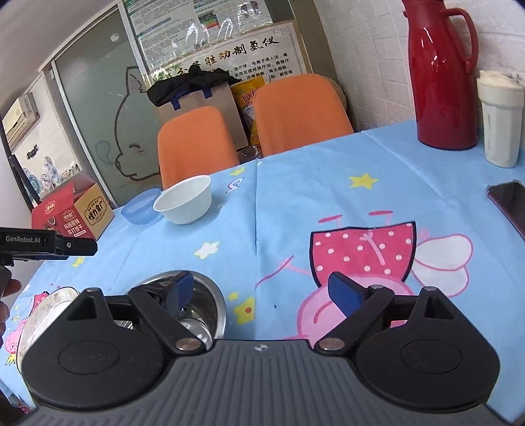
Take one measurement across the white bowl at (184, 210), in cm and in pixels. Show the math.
True size: about 9.1 cm
Edges: (161, 214), (210, 189)
Size in the image = sqrt((210 - 161)^2 + (214 - 189)^2) = 55 px
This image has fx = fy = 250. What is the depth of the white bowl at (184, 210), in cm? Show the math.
Depth = focal length * true size / size in the image = 250 * 9.1 / 55 = 41.4 cm
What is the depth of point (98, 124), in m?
1.379
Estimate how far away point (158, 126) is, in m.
1.415
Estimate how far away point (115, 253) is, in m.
0.404
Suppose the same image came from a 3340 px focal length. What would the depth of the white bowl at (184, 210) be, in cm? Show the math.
Depth = focal length * true size / size in the image = 3340 * 9.1 / 55 = 552.6 cm
